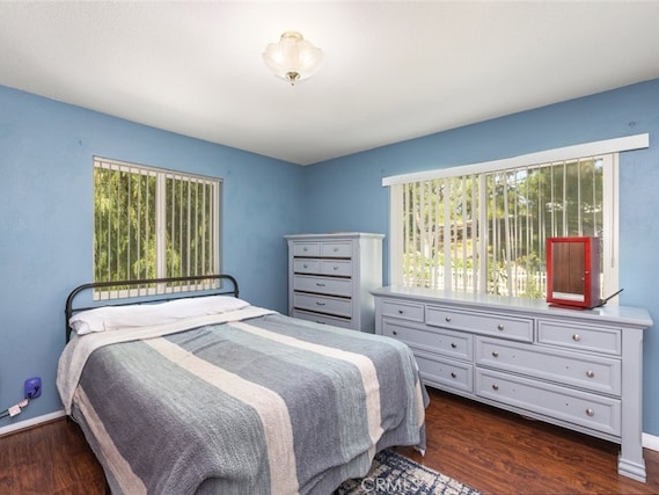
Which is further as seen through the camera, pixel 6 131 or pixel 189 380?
pixel 6 131

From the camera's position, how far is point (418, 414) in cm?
217

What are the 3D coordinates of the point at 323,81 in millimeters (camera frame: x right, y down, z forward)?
(-46, -1160, 2345)

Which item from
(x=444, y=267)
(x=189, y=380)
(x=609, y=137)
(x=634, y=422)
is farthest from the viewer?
(x=444, y=267)

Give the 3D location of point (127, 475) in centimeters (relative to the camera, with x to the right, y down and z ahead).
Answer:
(-89, 100, 142)

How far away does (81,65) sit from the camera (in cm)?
205

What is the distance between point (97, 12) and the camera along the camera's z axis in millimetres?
1596

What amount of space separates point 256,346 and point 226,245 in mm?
1879

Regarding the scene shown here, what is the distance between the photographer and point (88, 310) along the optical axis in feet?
8.78

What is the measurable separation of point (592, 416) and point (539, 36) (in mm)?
2326

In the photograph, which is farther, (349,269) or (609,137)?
(349,269)

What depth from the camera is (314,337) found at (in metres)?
2.31

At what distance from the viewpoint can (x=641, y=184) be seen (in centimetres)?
248

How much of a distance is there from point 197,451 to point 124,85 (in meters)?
2.42

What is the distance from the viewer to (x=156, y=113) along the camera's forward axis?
282cm

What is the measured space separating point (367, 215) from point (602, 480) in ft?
9.56

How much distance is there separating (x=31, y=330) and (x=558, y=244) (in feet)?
13.1

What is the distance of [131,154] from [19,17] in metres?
1.43

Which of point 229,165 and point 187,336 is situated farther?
point 229,165

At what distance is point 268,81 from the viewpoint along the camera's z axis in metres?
2.32

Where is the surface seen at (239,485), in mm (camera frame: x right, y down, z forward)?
(-341, 890, 1236)

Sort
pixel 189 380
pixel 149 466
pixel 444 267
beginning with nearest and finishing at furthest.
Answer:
1. pixel 149 466
2. pixel 189 380
3. pixel 444 267

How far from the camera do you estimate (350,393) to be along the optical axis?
5.68 ft
